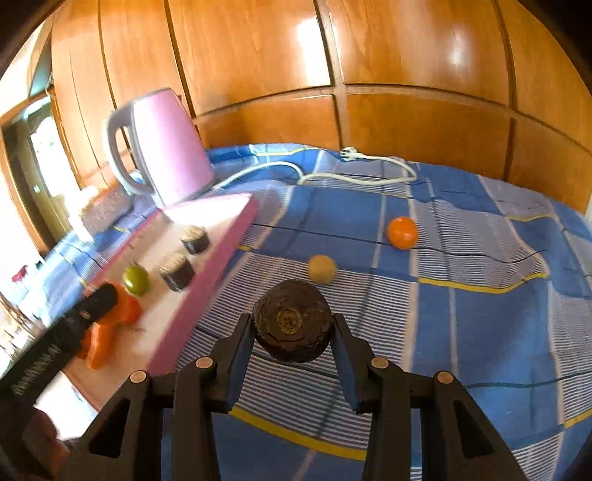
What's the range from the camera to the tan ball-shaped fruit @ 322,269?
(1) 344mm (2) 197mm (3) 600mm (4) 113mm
(2)
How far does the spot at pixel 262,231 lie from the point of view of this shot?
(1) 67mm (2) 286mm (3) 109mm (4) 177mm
(2)
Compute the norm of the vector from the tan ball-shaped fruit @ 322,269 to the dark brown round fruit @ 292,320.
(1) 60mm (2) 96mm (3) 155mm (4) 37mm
(2)
